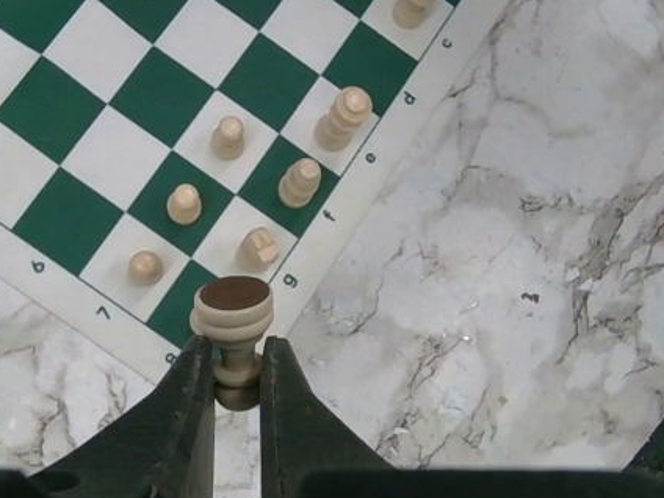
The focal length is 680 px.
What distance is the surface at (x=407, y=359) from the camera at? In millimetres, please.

About 330 millimetres.

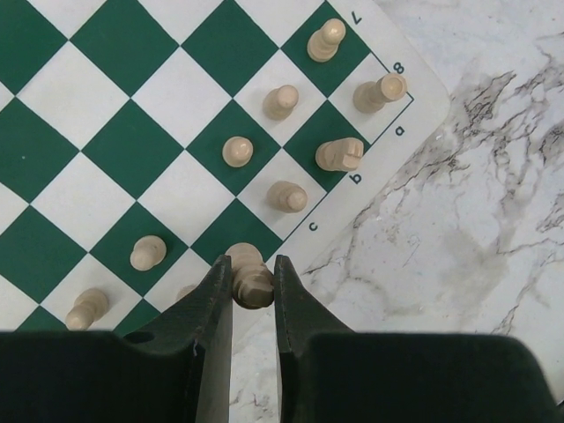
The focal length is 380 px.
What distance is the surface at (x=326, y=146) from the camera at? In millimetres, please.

About 198 millimetres.

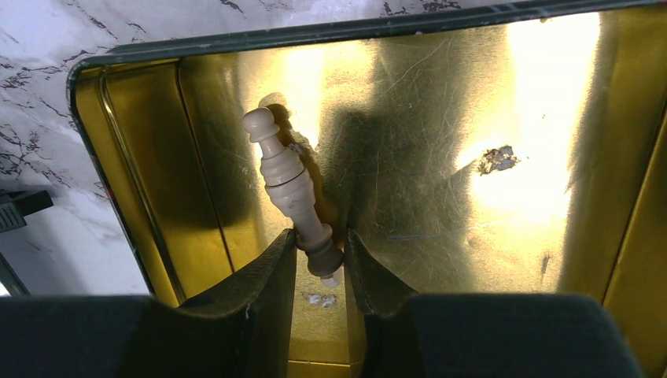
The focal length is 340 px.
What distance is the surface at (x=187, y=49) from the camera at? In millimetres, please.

About 76 millimetres.

